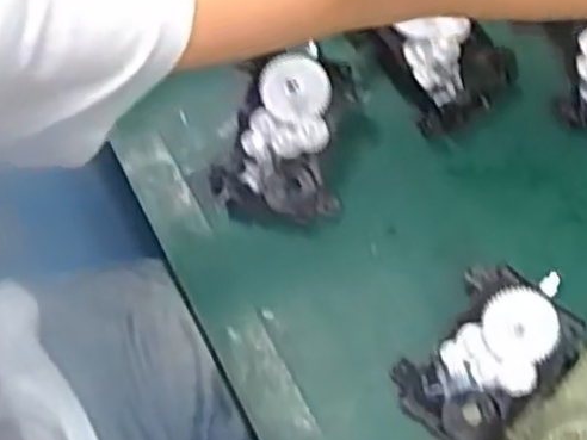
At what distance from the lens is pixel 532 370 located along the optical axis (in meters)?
0.454

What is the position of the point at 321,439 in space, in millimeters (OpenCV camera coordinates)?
(16, 128, 487)

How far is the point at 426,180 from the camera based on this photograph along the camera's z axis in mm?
540

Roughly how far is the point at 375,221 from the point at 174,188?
131 mm

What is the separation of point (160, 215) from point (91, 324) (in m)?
0.128

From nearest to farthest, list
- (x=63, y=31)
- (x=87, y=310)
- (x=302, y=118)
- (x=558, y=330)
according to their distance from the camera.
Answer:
(x=63, y=31) → (x=558, y=330) → (x=302, y=118) → (x=87, y=310)

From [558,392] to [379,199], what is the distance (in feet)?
0.549

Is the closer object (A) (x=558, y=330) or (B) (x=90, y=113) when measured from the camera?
(B) (x=90, y=113)

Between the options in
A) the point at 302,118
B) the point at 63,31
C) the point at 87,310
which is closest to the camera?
the point at 63,31

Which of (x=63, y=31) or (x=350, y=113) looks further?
(x=350, y=113)

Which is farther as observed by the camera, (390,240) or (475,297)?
(390,240)

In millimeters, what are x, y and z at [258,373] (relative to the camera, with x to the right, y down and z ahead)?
(-21, 93, 506)

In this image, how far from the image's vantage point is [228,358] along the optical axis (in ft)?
1.696

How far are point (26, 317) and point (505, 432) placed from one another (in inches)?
13.58

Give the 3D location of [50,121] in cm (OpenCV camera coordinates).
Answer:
(-9.8, -4.0, 34.9)

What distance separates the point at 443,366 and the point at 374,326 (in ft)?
0.173

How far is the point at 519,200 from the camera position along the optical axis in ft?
1.734

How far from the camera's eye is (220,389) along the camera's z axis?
0.619 m

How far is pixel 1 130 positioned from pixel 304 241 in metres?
0.238

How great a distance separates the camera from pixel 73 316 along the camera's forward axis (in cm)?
63.8

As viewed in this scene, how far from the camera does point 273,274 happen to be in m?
0.535

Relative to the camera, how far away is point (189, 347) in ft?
2.055

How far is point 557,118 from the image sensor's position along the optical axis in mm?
541
